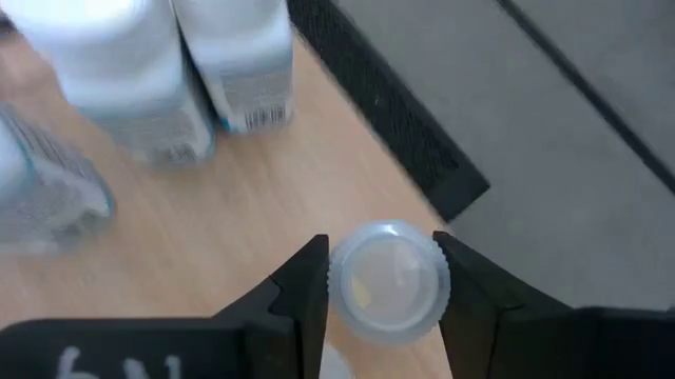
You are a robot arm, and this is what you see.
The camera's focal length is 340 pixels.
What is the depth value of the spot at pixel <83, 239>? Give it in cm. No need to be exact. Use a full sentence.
The distance between the lens and the spot at pixel <83, 239> is 15 centimeters.

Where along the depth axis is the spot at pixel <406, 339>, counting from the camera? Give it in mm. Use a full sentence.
The estimated depth of the spot at pixel <406, 339> from the camera is 87 millimeters.

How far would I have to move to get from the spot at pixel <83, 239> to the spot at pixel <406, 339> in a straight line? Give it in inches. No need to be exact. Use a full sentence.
distance from the spot at pixel <83, 239> to the spot at pixel <406, 339> is roughly 6 inches

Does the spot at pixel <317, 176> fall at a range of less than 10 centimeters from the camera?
nope

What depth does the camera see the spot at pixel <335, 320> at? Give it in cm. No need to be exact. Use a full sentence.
Measured from the camera, the spot at pixel <335, 320> is 15 centimeters away.

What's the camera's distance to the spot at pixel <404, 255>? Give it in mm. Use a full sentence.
From the viewpoint of this photo, the spot at pixel <404, 255> is 88 millimeters away.

